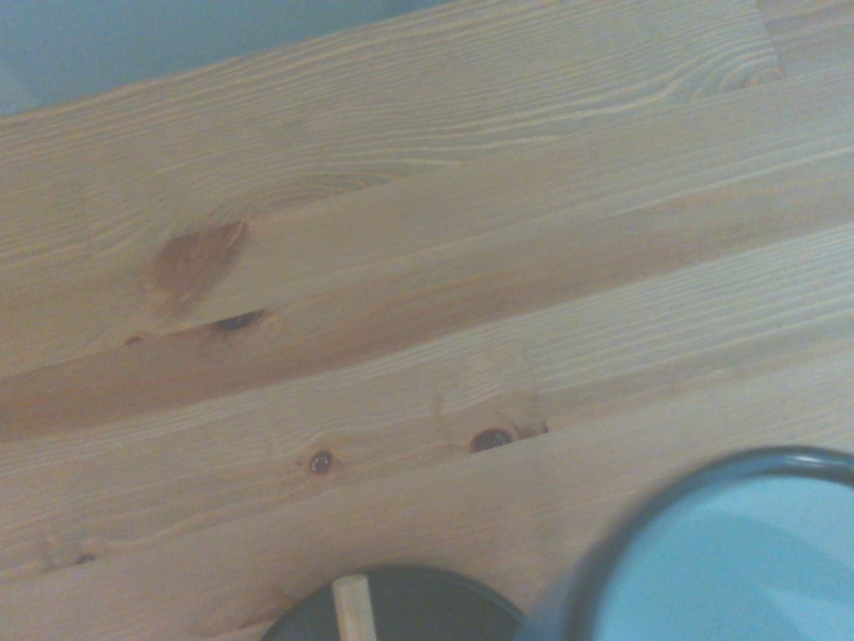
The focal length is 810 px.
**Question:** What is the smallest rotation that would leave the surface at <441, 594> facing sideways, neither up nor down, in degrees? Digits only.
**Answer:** 81

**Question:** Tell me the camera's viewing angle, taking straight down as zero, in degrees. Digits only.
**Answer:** 12

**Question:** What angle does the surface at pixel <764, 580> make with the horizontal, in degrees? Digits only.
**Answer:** 2

